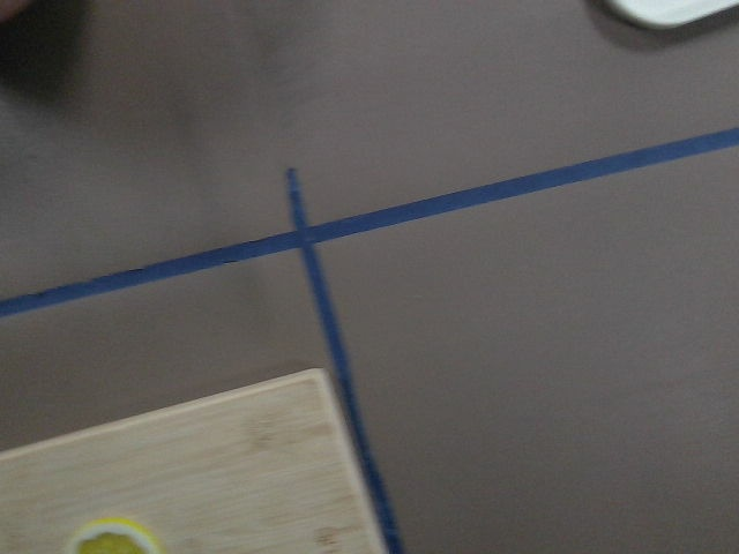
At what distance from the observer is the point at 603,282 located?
1.008 ft

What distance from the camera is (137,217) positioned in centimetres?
31.1

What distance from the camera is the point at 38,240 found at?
1.027 feet

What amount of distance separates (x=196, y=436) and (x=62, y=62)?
22.7 cm

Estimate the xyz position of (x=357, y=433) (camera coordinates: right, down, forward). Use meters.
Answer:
(-0.007, 0.089, 0.313)

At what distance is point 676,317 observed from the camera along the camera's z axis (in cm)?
30.8

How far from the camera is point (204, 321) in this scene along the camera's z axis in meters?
0.31

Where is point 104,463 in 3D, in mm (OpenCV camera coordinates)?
(-150, 104, 304)

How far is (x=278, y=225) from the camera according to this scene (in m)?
0.31

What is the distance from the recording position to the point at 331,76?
0.30 meters

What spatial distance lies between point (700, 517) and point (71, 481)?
36.4cm

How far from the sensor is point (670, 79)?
0.996ft

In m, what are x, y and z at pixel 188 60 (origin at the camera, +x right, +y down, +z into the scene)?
(-0.103, -0.125, 0.305)

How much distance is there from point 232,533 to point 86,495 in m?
0.09

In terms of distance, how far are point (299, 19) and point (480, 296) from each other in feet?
0.61

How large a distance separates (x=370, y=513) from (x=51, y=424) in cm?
19.4

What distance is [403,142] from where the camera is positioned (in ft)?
1.00

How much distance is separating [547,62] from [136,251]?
258 millimetres
